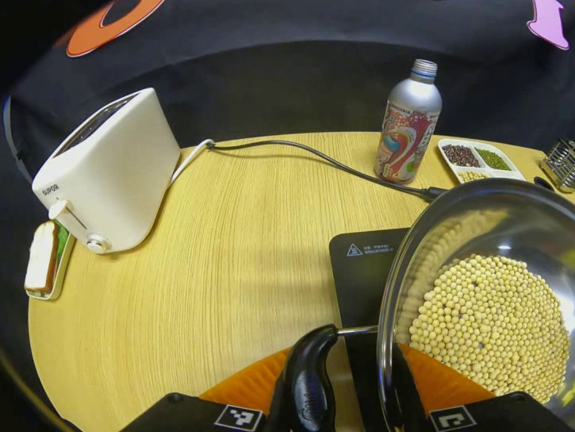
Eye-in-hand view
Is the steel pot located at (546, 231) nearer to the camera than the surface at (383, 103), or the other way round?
the steel pot located at (546, 231)

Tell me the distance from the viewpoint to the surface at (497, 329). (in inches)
approximately 4.9 inches

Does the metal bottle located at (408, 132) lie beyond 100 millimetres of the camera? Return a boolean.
true

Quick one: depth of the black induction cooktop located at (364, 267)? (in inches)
approximately 8.4 inches

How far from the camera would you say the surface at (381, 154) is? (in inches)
approximately 11.0 inches

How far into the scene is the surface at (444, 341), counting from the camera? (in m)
approximately 0.130 metres

